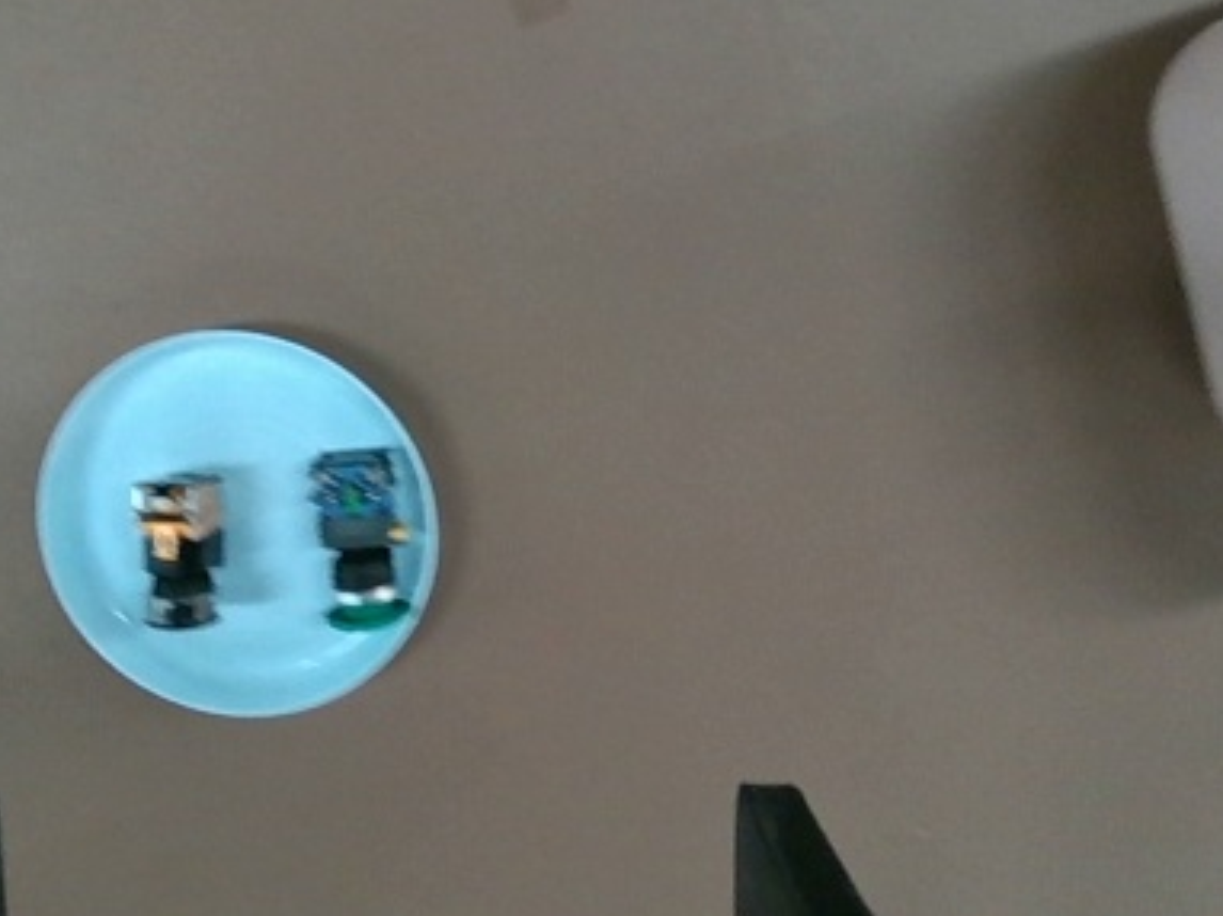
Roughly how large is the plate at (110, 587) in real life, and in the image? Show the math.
True size ~ 19.1 cm
Edges: (36, 523), (440, 523)
Apparent size = 440 - 36 = 404 px
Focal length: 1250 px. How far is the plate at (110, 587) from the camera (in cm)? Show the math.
Depth = focal length * true size / apparent size = 1250 * 19.1 / 404 = 59.1 cm
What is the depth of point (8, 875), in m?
0.635
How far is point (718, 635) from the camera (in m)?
0.577
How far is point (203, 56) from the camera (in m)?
0.551
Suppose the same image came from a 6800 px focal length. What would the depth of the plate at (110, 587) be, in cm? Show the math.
Depth = focal length * true size / apparent size = 6800 * 19.1 / 404 = 321.5 cm
